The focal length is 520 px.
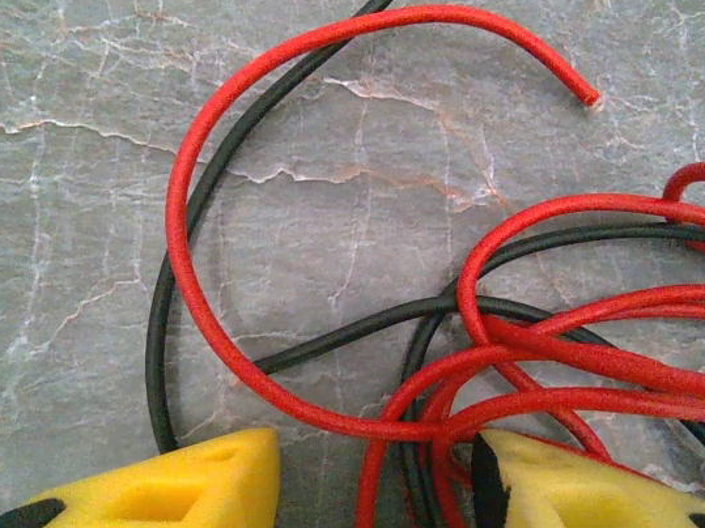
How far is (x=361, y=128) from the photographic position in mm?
106

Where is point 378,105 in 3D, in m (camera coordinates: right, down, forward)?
(0.005, -0.033, 0.107)

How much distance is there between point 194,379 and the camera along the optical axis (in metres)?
0.097

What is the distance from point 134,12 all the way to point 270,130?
0.124 ft

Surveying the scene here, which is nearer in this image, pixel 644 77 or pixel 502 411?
pixel 502 411

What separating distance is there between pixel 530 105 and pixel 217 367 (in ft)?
0.275

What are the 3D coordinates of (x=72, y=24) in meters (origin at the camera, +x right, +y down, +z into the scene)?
(-0.057, -0.049, 0.106)

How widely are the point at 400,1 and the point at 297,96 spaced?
0.031 meters

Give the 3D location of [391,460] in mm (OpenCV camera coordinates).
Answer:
(7, 37, 97)

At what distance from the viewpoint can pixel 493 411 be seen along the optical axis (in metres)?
0.083

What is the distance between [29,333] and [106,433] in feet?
0.078

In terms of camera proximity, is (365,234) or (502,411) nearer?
(502,411)

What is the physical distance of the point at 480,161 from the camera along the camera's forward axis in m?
0.106

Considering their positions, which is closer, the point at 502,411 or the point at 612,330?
the point at 502,411

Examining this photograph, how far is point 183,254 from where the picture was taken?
0.092m

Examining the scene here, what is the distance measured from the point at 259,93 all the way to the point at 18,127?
0.156 feet

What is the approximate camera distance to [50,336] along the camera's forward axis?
97 mm

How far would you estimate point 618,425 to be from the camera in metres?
0.100

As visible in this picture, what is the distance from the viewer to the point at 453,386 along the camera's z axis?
91 mm

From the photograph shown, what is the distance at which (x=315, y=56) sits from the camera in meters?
0.105

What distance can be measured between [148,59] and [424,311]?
0.248 feet
